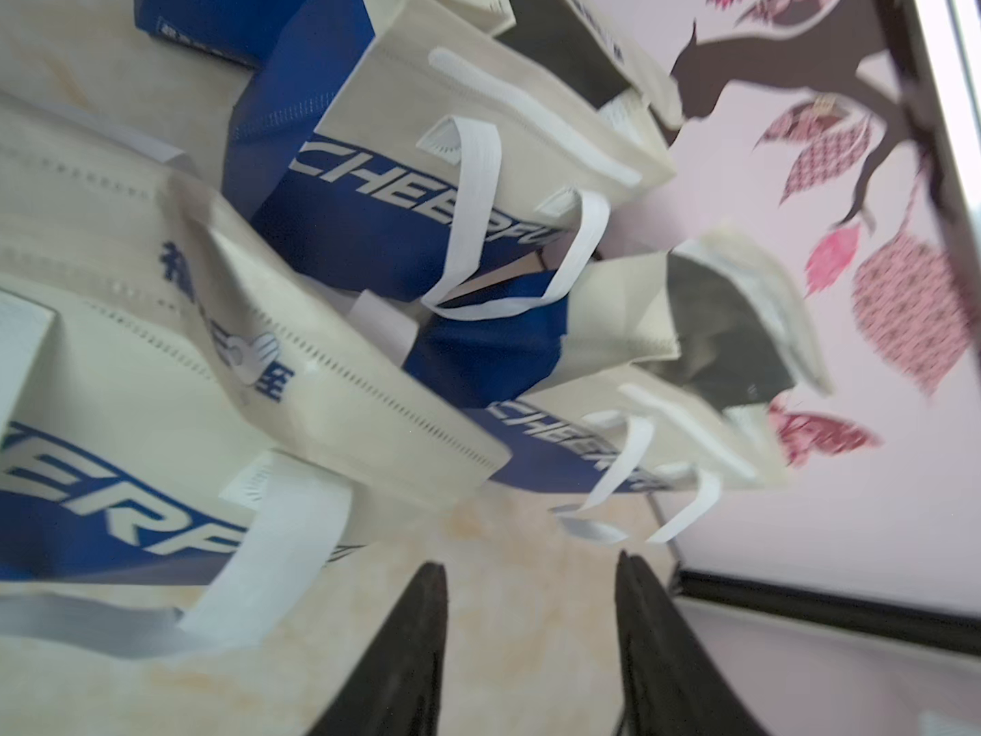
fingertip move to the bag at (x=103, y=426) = left: 11.3 cm; up: 1.1 cm; forward: 3.3 cm
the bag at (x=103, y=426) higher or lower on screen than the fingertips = higher
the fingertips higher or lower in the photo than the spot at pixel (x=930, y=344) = lower
